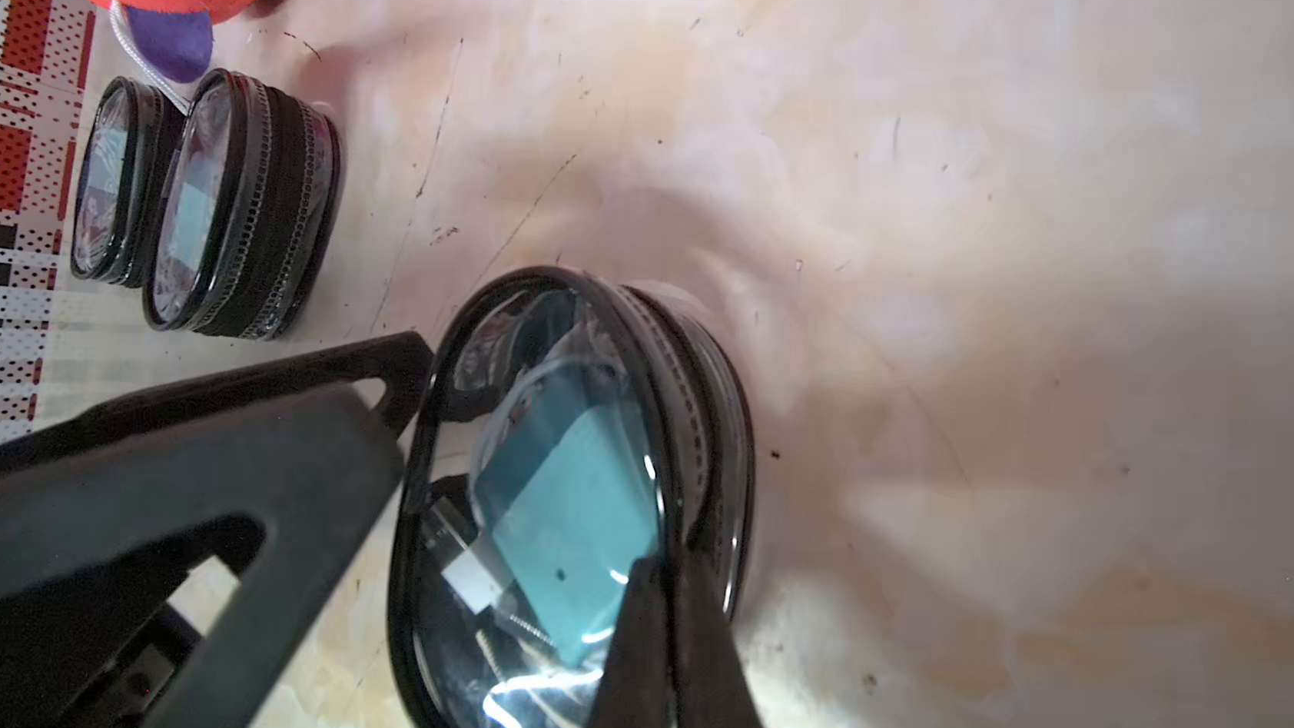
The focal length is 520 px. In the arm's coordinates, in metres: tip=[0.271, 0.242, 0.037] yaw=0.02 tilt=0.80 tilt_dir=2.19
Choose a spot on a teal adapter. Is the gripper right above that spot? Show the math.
Teal adapter: at (572, 517)
Where the gripper would land: (716, 570)
Error right in the picture ≈ -0.024 m
Error up in the picture ≈ 0.010 m
Picture right, in the arm's axes = (cos(yaw), sin(yaw)) = (cos(0.02), sin(0.02)) = (1.000, 0.020)
Picture up, in the arm's axes = (-sin(yaw), cos(yaw)) = (-0.020, 1.000)
Move = error right · picture right + error up · picture up = -0.024 · (1.000, 0.020) + 0.010 · (-0.020, 1.000) = (-0.024, 0.010) m
Target = tip + move = (0.271, 0.242) + (-0.024, 0.010) = (0.247, 0.252) m
Length of the move = √((-0.024)² + 0.010²) = 0.026 m
Lined up (within 0.02 m)? 0.026 ≥ 0.02, so no
